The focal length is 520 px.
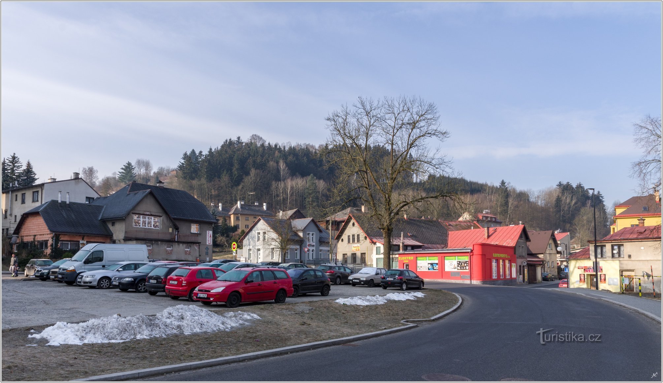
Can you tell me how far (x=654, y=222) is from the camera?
215 ft

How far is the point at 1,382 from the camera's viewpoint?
8.38 meters

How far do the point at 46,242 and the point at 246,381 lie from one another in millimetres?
46594

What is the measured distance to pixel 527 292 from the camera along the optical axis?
119ft

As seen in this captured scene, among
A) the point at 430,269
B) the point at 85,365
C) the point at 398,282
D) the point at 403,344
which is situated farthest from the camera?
the point at 430,269

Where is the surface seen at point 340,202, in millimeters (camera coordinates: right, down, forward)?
(620, 728, 34156)

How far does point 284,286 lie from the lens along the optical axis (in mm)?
21766

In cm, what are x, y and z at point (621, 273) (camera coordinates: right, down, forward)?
(2749, 773, 4903)

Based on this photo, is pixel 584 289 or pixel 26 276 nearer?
pixel 26 276

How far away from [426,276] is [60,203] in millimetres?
39288

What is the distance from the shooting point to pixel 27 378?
861 cm

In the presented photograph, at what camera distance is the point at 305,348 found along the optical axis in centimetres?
1253

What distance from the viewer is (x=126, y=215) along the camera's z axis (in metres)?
51.8

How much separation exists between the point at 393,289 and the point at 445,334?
1924 cm

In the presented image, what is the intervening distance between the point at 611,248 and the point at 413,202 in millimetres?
28429

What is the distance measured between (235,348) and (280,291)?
31.4ft

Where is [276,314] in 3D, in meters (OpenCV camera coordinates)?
(-1.84, 4.15, 17.50)

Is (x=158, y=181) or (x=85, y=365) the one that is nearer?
(x=85, y=365)

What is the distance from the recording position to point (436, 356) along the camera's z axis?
11.3m

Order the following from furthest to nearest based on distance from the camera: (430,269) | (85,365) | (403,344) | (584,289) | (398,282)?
(430,269)
(584,289)
(398,282)
(403,344)
(85,365)

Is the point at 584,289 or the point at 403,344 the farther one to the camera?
the point at 584,289

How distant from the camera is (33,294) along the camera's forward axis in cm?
2156

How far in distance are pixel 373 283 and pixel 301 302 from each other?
1524 cm
